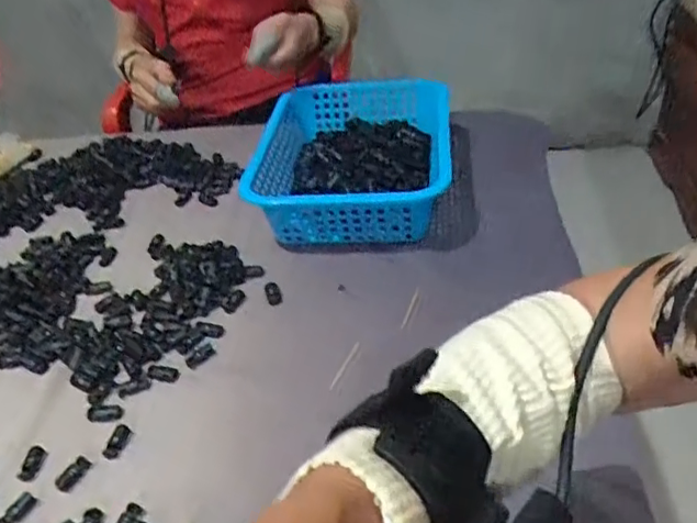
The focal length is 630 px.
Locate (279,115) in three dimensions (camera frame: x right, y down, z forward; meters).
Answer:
(-0.090, -0.190, 0.824)

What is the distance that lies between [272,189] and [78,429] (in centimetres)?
33.3

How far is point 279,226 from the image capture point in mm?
683

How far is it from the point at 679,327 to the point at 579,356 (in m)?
0.045

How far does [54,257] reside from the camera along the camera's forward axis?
2.326 feet

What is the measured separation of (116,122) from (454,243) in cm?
78.9

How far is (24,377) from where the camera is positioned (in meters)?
0.579

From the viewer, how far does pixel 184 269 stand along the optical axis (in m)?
0.666

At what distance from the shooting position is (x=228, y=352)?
583mm

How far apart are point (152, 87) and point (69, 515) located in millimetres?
679

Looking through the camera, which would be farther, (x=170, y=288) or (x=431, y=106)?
(x=431, y=106)

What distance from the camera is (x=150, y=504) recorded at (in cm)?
45.8

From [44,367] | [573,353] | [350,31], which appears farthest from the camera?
[350,31]

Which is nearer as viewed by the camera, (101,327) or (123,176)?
(101,327)

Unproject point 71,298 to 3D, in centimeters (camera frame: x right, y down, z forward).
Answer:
(-29.2, 3.9, 66.6)

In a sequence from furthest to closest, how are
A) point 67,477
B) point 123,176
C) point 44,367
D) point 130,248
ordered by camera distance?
point 123,176 > point 130,248 > point 44,367 > point 67,477

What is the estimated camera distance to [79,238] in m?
0.747

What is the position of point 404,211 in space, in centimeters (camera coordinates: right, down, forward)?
(5.7, -5.1, 64.0)

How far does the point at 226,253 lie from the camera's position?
0.687 meters

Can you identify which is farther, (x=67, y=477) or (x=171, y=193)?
(x=171, y=193)

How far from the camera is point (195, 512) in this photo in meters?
0.450

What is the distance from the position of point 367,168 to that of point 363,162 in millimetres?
11

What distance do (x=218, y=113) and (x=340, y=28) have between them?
1.071 feet
